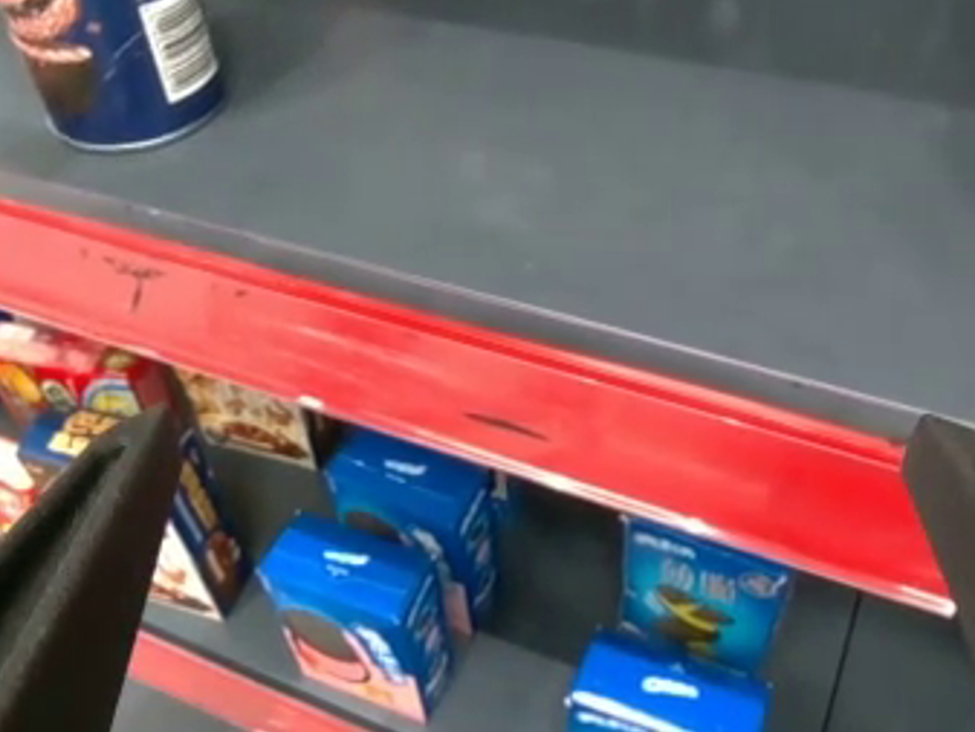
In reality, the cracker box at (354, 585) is 12.2 centimetres wide.
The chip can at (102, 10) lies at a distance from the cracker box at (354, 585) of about 32.4 centimetres.
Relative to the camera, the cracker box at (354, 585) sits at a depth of 53.6 centimetres.
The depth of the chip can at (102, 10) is 29.2 centimetres.
